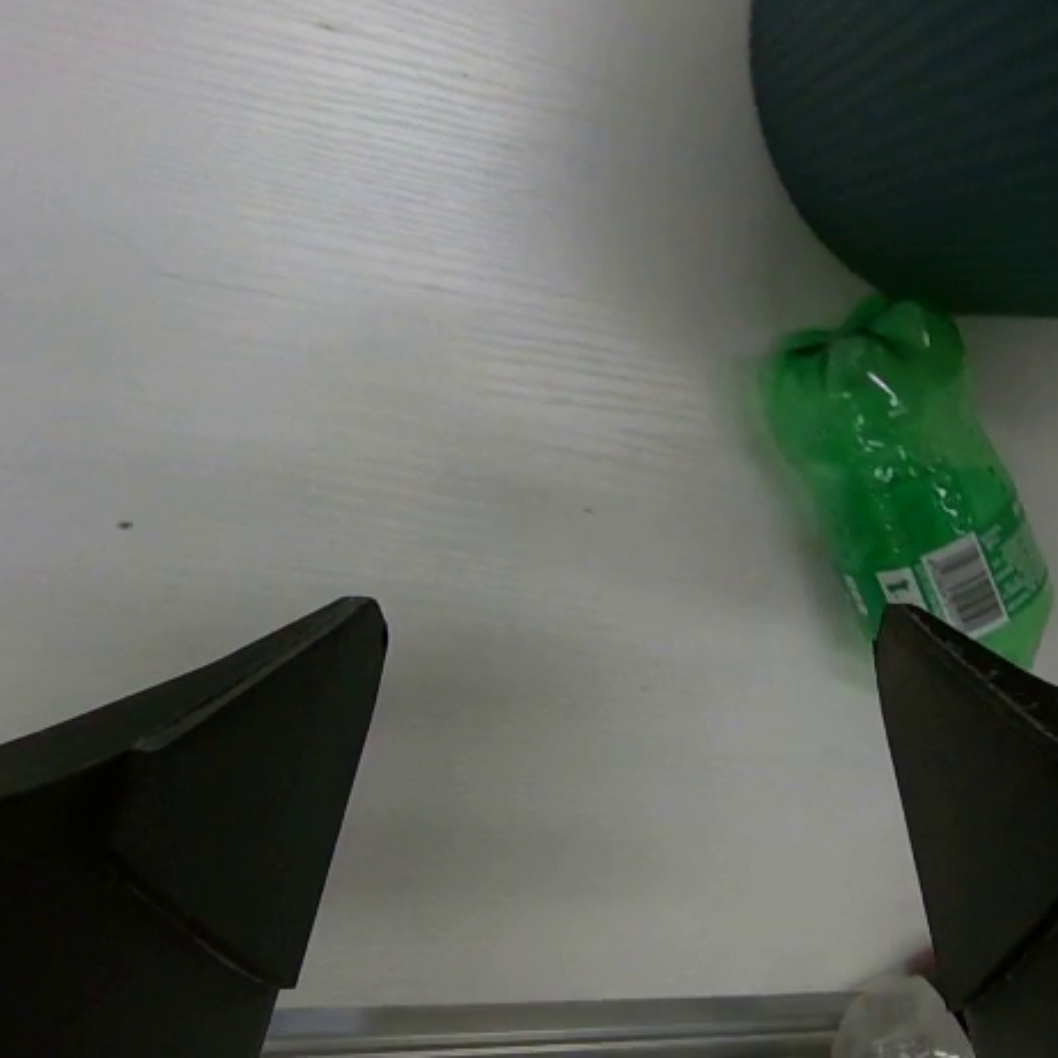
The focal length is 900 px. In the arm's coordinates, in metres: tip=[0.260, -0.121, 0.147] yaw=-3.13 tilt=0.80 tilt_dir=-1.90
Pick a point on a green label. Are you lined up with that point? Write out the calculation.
Green label: at (978, 579)
Spot straight below the gripper: (499, 517)
Gap right in the image ≈ 0.127 m
Gap up in the image ≈ -0.014 m
Image right, in the arm's axes = (cos(yaw), sin(yaw)) = (cos(-3.13), sin(-3.13)) = (-1.000, -0.012)
Image up, in the arm's axes = (-sin(yaw), cos(yaw)) = (0.012, -1.000)
Move = gap right · image right + gap up · image up = 0.127 · (-1.000, -0.012) + (-0.014) · (0.012, -1.000) = (-0.127, 0.012) m
Goal = tip + move = (0.260, -0.121) + (-0.127, 0.012) = (0.133, -0.109) m
Distance to move = √((-0.127)² + 0.012²) = 0.128 m
Lined up (within 0.02 m)? 0.128 ≥ 0.02, so no
